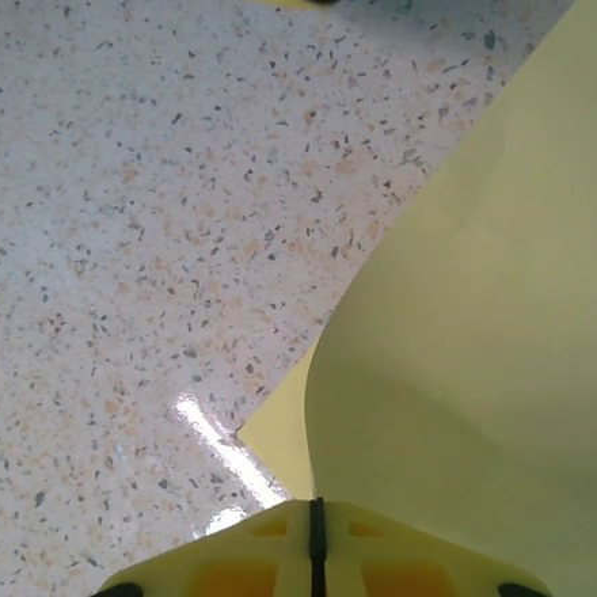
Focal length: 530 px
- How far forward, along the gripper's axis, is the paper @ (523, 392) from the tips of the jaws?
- Approx. 3.7 centimetres
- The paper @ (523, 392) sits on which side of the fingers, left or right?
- Right
